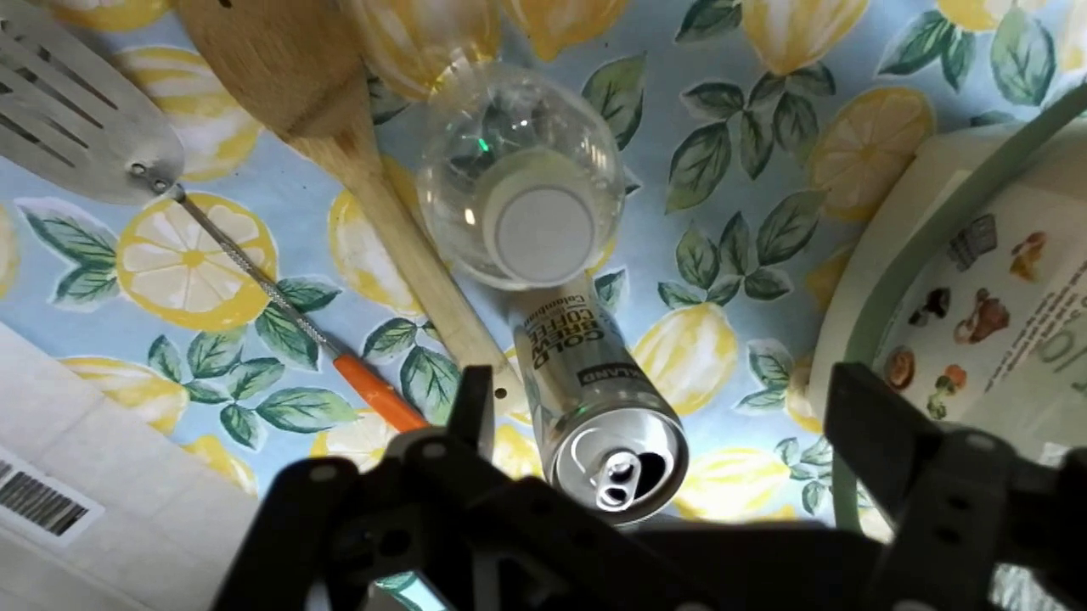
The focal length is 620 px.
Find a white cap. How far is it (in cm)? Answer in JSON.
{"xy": [541, 226], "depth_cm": 14.6}
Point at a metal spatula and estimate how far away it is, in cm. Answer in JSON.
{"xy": [88, 134], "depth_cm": 28.2}
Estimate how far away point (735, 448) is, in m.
0.439
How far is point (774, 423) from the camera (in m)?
0.433
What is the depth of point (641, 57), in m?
0.322
